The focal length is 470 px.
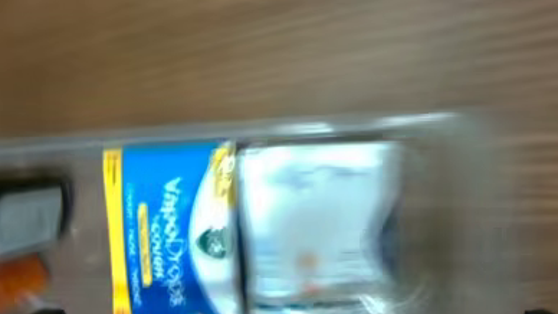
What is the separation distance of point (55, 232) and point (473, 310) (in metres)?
0.273

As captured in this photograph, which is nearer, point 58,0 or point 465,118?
point 465,118

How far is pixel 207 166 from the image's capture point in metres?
0.268

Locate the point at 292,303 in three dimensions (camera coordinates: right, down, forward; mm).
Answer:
(7, 79, 250)

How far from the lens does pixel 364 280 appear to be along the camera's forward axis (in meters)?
0.244

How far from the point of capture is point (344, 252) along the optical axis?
24.5cm

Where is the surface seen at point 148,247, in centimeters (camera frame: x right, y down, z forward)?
(-7.6, 5.3, 27.3)

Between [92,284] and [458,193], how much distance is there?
0.250 m

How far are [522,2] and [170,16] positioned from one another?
215 millimetres

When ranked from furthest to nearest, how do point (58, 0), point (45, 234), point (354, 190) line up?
1. point (58, 0)
2. point (45, 234)
3. point (354, 190)

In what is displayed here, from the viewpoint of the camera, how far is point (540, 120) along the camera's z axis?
0.269 m

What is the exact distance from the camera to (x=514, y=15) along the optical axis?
0.269 m

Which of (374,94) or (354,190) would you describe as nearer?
(354,190)

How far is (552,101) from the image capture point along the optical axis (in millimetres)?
267

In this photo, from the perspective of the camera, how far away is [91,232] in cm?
32.2

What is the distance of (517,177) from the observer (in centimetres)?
27.2

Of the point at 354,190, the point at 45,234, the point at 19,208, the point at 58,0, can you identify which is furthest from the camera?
the point at 58,0

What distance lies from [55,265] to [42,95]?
4.68 inches

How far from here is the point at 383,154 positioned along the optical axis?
23.8 cm

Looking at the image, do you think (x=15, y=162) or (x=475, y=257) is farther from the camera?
(x=15, y=162)

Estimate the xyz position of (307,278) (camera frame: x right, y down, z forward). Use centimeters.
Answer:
(1.5, 6.5, 24.8)

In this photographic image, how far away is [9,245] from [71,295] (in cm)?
7.6

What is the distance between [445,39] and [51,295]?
0.314 m
